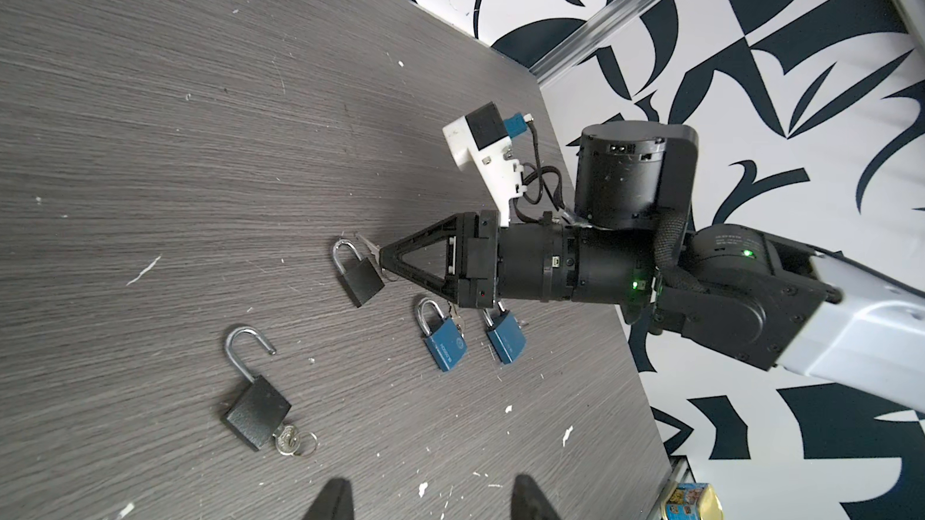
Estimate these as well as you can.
With a gradient filter shading the lower part of the frame, which of the dark grey padlock seen at <358, 274> or the black padlock seen at <254, 409> receives heavier shading?

The black padlock.

Which way should the camera pan to push the black padlock seen at <254, 409> out of the frame as quickly as possible: right or left?

Right.

Would turning the camera to the left make the black padlock seen at <254, 409> drift toward the edge of the frame?

No.

